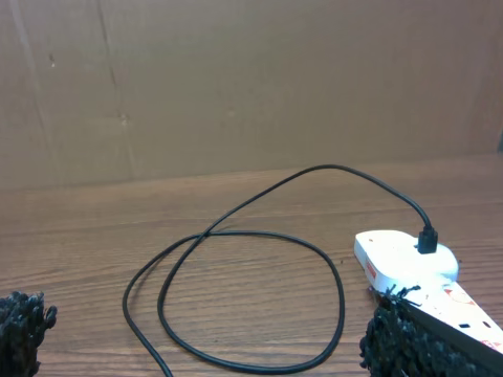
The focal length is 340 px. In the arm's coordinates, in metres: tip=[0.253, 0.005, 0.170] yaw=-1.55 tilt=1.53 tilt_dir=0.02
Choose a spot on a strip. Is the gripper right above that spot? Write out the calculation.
Strip: pixel (402, 264)
Going straight down, the gripper lands: below the picture
Gap right in the picture ≈ 0.153 m
Gap up in the picture ≈ 0.162 m
Picture right, in the arm's axes = (cos(yaw), sin(yaw)) = (cos(-1.55), sin(-1.55)) = (0.021, -1.000)
Picture up, in the arm's axes = (-sin(yaw), cos(yaw)) = (1.000, 0.021)
Move = gap right * picture right + gap up * picture up = 0.153 * (0.021, -1.000) + 0.162 * (1.000, 0.021) = (0.165, -0.150) m
New position = tip + move = (0.253, 0.005) + (0.165, -0.150) = (0.418, -0.145) m
Length of the move = sqrt(0.165^2 + (-0.150)^2) = 0.223 m
Lined up (within 0.02 m)? 0.223 >= 0.02, so no
